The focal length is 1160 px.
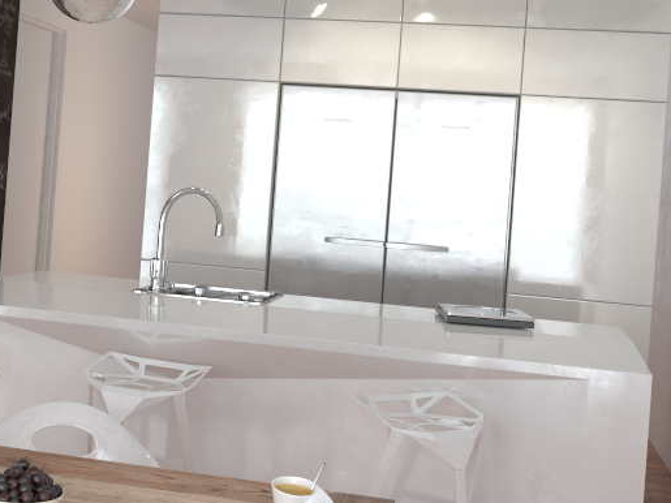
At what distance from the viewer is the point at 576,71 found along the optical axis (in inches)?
211

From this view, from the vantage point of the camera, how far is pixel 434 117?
215 inches

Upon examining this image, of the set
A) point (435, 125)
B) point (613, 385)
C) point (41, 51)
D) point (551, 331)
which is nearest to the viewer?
point (613, 385)

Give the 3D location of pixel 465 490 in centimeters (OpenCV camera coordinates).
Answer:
(35, 64, 324)

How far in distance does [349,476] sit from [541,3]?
2642 millimetres

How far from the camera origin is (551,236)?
5.41 metres

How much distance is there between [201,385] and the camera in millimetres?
3796

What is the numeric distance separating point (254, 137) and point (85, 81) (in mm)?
2792

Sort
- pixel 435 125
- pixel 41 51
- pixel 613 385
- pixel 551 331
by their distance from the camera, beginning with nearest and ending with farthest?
pixel 613 385
pixel 551 331
pixel 435 125
pixel 41 51

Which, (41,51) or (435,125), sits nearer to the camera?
(435,125)

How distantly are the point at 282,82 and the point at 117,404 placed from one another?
2.52m

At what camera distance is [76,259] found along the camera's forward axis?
808 centimetres

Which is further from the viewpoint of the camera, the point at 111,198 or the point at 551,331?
the point at 111,198

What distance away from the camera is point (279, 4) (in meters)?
5.52

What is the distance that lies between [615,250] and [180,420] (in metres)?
2.62

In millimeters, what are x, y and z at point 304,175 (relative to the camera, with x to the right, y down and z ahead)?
(-151, -367, 5560)

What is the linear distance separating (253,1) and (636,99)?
6.00 ft

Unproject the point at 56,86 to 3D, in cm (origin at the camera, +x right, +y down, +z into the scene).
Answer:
(-185, -109, 751)

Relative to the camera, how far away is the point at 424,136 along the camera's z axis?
18.0 ft

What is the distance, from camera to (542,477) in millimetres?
3572

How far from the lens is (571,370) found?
11.6 ft

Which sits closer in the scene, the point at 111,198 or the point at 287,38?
the point at 287,38

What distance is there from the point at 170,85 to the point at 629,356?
2.78 meters
